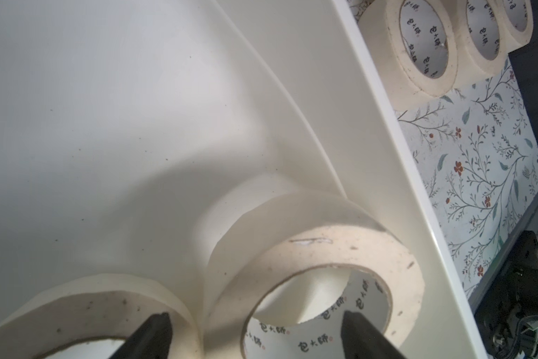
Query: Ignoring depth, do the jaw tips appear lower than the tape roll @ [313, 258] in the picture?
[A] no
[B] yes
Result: [B] yes
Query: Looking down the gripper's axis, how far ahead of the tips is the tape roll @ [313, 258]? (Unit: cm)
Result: 1.4 centimetres
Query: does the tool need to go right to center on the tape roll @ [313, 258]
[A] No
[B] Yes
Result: [B] Yes
